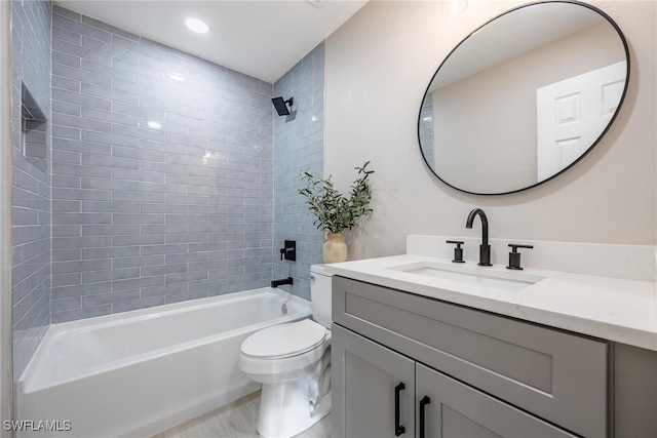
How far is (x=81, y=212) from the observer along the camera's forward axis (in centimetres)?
185

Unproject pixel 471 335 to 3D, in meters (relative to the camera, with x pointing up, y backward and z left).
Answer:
(-0.31, -0.70, -0.38)

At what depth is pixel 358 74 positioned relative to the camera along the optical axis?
6.06 feet

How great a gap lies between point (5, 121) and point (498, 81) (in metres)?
1.99

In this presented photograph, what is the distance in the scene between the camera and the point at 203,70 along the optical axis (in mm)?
2336

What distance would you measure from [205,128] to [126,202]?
867 millimetres

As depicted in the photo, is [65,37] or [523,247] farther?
[65,37]

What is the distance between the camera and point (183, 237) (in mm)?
2242

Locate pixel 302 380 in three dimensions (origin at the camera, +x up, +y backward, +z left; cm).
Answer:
(-94, -157, 15)

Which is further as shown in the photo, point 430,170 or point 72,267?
point 72,267

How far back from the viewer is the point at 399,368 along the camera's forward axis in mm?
877

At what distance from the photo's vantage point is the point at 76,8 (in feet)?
5.94

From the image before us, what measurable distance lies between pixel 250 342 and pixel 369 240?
0.94 m

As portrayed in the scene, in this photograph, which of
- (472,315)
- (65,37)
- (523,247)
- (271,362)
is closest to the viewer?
(472,315)

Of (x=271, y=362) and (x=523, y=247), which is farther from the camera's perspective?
(x=271, y=362)

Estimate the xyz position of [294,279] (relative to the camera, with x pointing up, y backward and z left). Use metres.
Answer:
(-0.56, -2.45, 0.32)

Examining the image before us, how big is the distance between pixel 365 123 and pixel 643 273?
4.76 ft

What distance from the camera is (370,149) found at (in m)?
1.77

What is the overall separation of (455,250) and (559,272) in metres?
0.36

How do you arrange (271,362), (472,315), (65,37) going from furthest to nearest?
(65,37) > (271,362) > (472,315)

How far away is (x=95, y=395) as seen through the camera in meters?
1.33

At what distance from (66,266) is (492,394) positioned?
2455mm

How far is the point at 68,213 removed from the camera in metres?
1.80
